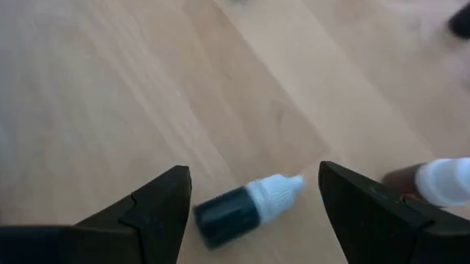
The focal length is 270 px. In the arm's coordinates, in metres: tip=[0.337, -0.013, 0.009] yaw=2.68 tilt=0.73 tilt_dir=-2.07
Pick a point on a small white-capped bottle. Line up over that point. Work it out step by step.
Small white-capped bottle: pixel (227, 215)
Going straight down, the gripper lands at: (254, 176)
Offset right in the picture: about -0.012 m
Offset up in the picture: about -0.017 m
Picture right, in the arm's axes = (cos(yaw), sin(yaw)) = (cos(2.68), sin(2.68)) = (-0.895, 0.445)
Picture up, in the arm's axes = (-sin(yaw), cos(yaw)) = (-0.445, -0.895)
Move = offset right * picture right + offset up * picture up = -0.012 * (-0.895, 0.445) + (-0.017) * (-0.445, -0.895) = (0.018, 0.010) m
Target = tip + move = (0.337, -0.013) + (0.018, 0.010) = (0.355, -0.003) m
Distance to move = sqrt(0.018^2 + 0.010^2) = 0.021 m
Lined up before the move (within 0.02 m)? 0.021 >= 0.02, so no
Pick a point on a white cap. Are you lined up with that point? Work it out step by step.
White cap: pixel (274, 190)
Going straight down, the gripper lands at: (254, 176)
Offset right in the picture: about 0.008 m
Offset up in the picture: about -0.007 m
Picture right, in the arm's axes = (cos(yaw), sin(yaw)) = (cos(2.68), sin(2.68)) = (-0.895, 0.445)
Picture up, in the arm's axes = (-sin(yaw), cos(yaw)) = (-0.445, -0.895)
Move = offset right * picture right + offset up * picture up = 0.008 * (-0.895, 0.445) + (-0.007) * (-0.445, -0.895) = (-0.004, 0.010) m
Target = tip + move = (0.337, -0.013) + (-0.004, 0.010) = (0.333, -0.003) m
Distance to move = sqrt((-0.004)^2 + 0.010^2) = 0.011 m
Lined up (within 0.02 m)? 0.011 < 0.02, so yes
